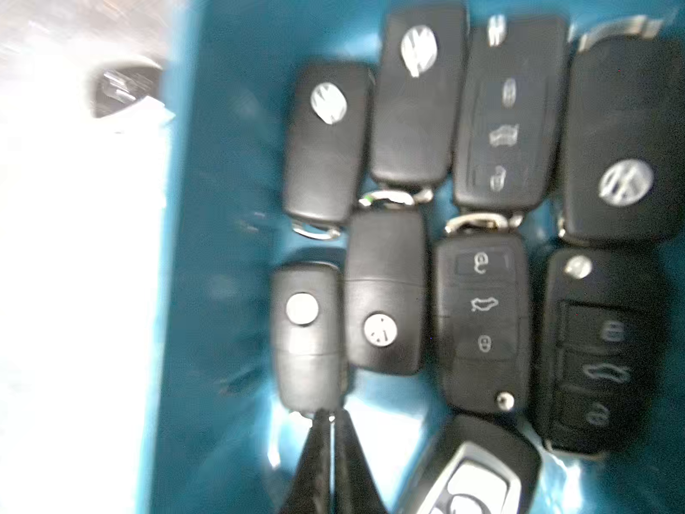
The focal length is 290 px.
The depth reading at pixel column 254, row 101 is 10cm.
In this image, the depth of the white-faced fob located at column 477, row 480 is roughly 11cm.
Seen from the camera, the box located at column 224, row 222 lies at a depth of 10cm.
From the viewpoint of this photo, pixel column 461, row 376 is 11cm away.
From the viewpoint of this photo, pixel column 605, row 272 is 9cm away.
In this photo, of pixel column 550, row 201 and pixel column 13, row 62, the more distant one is pixel column 13, row 62.
